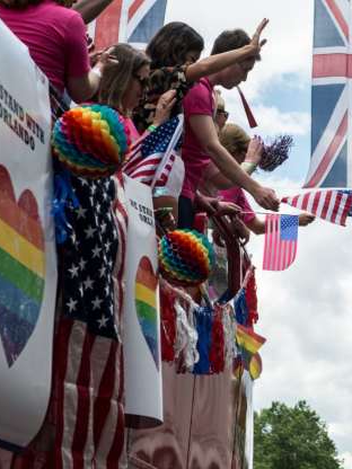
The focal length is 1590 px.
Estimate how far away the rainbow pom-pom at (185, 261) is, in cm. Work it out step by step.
Edge pixels: (185, 228), (185, 287)
Real size ≈ 27.4 cm
Apparent size = 287 - 228 = 59 px
Depth = focal length * real size / apparent size = 1590 * 27.4 / 59 = 738.4 cm
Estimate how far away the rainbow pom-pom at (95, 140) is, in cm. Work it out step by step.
Edge pixels: (51, 140), (130, 140)
Real size ≈ 27.8 cm
Apparent size = 130 - 51 = 79 px
Depth = focal length * real size / apparent size = 1590 * 27.8 / 79 = 559.5 cm
